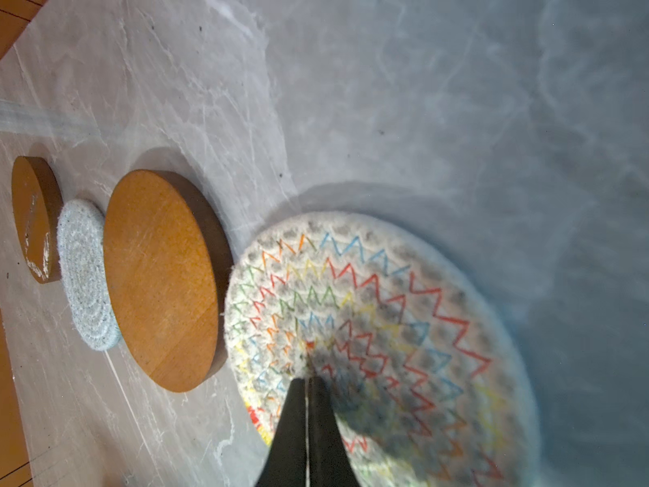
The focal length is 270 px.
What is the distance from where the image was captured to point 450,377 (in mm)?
73

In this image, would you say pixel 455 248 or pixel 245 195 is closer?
pixel 455 248

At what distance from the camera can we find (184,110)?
0.406 feet

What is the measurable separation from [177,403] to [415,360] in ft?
0.512

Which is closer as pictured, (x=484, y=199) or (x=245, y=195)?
(x=484, y=199)

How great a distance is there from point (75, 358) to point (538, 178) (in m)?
0.371

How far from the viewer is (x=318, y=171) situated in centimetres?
9.2

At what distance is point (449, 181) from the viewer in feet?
0.239

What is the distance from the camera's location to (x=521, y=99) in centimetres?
6.3

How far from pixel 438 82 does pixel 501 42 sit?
0.014 m

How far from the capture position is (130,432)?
209 mm

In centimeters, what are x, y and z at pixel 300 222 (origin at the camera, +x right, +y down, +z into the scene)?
(-0.8, -0.7, 8.9)

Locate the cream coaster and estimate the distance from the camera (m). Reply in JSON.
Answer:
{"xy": [395, 303], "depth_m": 0.077}

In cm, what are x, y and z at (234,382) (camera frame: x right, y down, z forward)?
(-4.4, 6.3, 13.3)

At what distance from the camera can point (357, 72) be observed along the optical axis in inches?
3.19

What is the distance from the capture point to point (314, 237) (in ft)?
0.284

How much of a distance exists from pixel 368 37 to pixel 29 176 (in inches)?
11.91

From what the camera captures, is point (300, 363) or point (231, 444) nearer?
point (300, 363)
